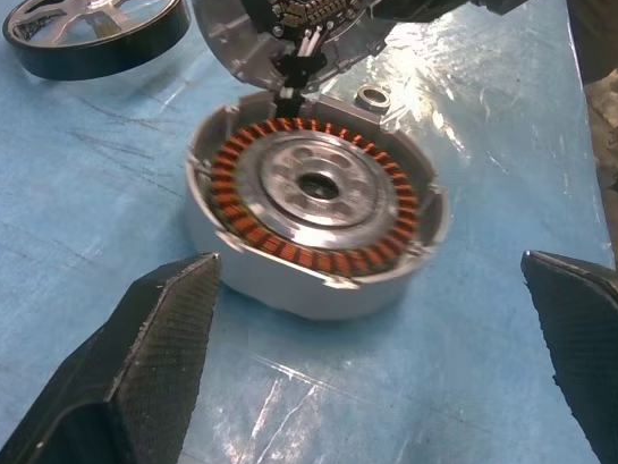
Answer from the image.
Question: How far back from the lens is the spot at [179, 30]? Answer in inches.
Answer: ~8.2 inches

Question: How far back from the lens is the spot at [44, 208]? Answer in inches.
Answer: ~6.4 inches

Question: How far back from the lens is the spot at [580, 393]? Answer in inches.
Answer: ~3.1 inches

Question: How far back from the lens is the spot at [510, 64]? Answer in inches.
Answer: ~13.0 inches

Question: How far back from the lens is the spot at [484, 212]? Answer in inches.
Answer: ~8.3 inches

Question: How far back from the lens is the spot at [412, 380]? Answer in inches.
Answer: ~5.8 inches

